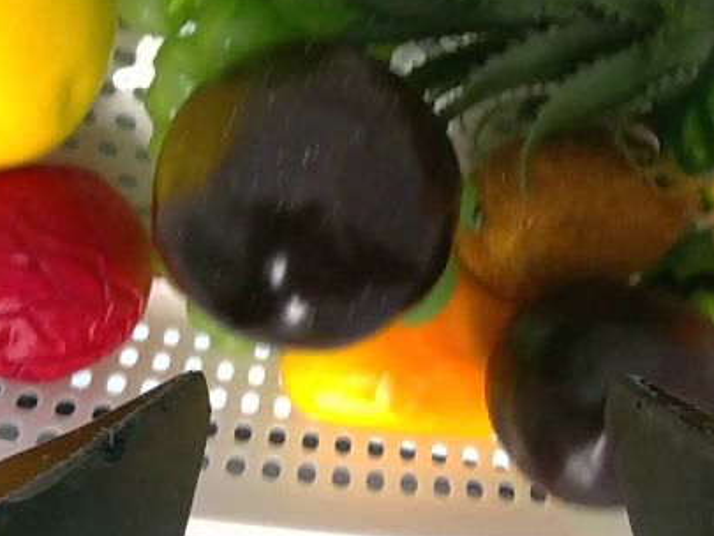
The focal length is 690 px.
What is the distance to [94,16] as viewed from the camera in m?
0.17

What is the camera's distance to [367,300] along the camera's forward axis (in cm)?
13.0

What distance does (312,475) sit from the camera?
0.755ft

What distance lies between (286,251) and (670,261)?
0.14 meters

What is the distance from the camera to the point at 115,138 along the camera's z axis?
23.0 centimetres

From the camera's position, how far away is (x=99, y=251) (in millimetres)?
201

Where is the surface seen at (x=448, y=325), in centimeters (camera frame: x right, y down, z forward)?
(2.9, 1.8, 21.8)

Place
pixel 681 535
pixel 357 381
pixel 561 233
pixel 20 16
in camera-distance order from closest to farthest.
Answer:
1. pixel 681 535
2. pixel 20 16
3. pixel 561 233
4. pixel 357 381

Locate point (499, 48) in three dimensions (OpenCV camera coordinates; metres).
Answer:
(0.033, -0.051, 0.161)

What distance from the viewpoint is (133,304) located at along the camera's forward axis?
0.21 metres

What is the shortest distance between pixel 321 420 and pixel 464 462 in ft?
0.17

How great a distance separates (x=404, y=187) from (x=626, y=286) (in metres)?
0.08

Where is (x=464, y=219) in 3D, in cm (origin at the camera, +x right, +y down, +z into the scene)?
(3.2, -1.4, 20.2)

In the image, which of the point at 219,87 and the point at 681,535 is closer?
the point at 681,535

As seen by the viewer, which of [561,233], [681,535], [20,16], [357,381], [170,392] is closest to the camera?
[681,535]

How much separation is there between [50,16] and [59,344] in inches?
3.41

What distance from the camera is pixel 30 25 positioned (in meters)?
0.16

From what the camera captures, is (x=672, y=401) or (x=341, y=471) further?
(x=341, y=471)

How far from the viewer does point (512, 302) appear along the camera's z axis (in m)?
0.20

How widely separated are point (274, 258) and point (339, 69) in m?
0.04

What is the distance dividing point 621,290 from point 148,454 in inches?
4.80

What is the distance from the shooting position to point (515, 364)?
0.18 meters

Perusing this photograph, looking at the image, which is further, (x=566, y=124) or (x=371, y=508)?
(x=371, y=508)
